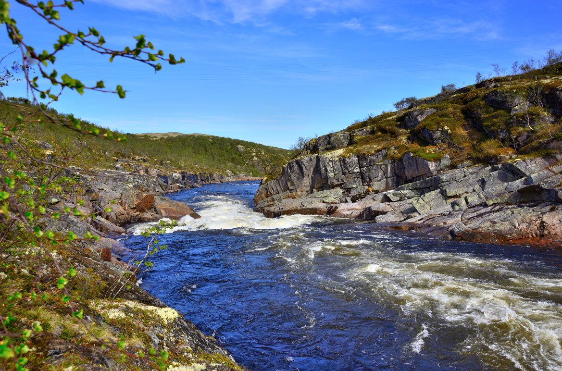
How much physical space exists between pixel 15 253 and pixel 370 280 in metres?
13.4

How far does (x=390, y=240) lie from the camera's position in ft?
73.4

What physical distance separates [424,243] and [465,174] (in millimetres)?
12867

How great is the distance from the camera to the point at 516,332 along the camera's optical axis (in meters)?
9.73

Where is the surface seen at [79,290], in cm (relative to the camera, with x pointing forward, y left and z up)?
(698, 465, -241)

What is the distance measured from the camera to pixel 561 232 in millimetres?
18449

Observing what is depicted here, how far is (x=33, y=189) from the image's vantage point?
6.44 m

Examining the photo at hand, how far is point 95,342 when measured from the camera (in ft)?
17.4

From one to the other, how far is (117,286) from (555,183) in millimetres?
26567

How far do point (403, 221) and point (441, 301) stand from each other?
15.9 metres

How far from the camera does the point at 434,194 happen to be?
94.5 ft

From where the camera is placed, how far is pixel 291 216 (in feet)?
115

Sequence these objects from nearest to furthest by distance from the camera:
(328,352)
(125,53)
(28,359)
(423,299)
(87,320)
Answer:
(125,53) < (28,359) < (87,320) < (328,352) < (423,299)

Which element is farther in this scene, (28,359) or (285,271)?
(285,271)

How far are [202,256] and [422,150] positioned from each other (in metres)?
29.1

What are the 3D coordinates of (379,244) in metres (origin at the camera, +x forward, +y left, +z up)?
(21.40, -6.91, -4.15)

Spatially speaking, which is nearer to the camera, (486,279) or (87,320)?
(87,320)

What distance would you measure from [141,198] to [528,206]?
37.8 m

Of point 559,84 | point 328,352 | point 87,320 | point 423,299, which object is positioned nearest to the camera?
point 87,320

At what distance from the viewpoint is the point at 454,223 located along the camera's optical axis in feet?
76.4

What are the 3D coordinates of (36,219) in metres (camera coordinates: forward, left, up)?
(6.51, 5.26, -0.73)

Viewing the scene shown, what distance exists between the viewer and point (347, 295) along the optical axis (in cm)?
1327

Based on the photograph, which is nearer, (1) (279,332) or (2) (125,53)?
(2) (125,53)
